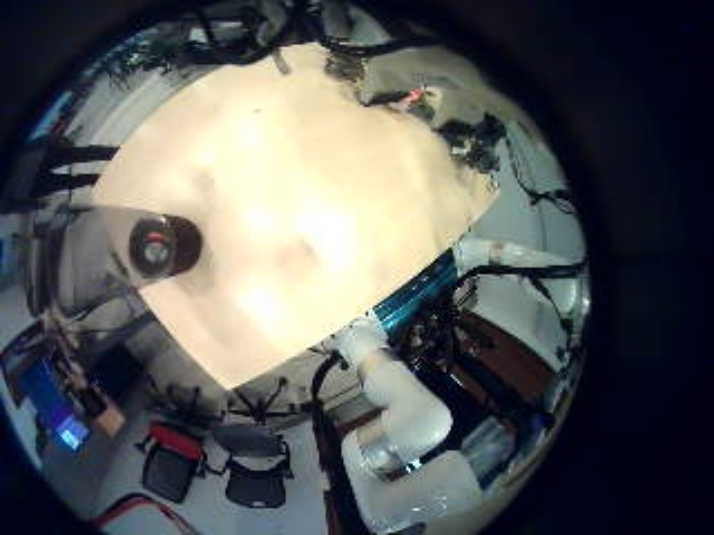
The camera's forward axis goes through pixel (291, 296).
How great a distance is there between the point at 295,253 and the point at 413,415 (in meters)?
0.331

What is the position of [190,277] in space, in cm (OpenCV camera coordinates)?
(-21.4, -4.1, 32.3)

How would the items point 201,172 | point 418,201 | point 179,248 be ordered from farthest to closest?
point 418,201, point 201,172, point 179,248

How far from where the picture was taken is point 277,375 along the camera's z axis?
140.5cm

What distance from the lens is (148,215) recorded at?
172mm

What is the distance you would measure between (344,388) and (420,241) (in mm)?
1621

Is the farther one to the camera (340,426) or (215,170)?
(340,426)

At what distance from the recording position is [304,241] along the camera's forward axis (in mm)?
311

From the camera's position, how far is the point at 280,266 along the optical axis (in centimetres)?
32.4

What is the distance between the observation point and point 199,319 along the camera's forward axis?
35.3cm

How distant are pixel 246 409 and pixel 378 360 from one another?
68.37 inches

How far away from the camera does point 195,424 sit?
1.462 metres

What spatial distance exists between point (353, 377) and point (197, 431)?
1.875 metres

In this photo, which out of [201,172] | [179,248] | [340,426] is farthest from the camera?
[340,426]

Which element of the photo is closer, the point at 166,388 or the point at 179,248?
the point at 179,248

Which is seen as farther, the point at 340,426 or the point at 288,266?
the point at 340,426

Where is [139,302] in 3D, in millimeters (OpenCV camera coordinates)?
(-1337, 47, 1152)

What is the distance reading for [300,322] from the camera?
0.361 m

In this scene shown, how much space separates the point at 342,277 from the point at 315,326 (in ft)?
0.401

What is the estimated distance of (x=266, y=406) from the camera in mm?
1329

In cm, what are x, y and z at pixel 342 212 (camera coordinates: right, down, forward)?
(10.1, -16.4, 29.5)

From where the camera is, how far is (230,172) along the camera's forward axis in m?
0.265

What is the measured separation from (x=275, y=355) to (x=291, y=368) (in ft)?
3.665
